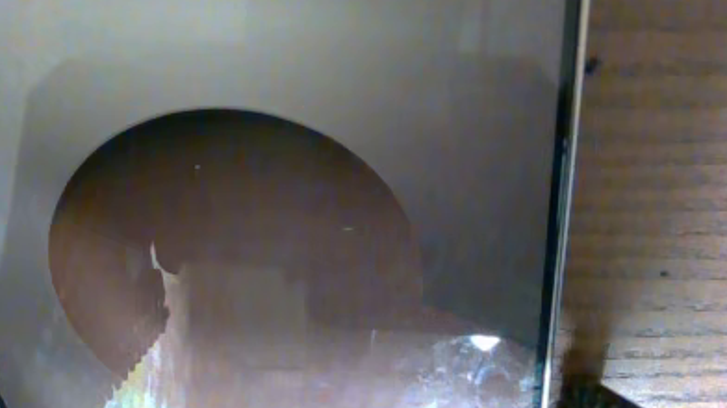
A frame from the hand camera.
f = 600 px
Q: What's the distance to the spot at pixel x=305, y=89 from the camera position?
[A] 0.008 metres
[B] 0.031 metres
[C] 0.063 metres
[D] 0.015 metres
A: [C] 0.063 metres
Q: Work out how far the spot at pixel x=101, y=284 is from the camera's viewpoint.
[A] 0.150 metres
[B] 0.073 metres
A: [B] 0.073 metres
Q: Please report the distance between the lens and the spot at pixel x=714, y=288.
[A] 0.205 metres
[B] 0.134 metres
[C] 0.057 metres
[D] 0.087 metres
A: [D] 0.087 metres
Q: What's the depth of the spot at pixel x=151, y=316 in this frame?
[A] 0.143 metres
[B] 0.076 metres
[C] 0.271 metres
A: [B] 0.076 metres
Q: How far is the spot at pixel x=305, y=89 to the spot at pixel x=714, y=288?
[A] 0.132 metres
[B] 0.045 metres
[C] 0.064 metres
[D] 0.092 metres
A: [C] 0.064 metres
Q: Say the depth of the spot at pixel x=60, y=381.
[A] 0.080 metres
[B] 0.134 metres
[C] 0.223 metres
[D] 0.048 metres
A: [A] 0.080 metres
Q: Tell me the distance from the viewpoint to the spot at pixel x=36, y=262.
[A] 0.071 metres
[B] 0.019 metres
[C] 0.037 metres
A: [A] 0.071 metres
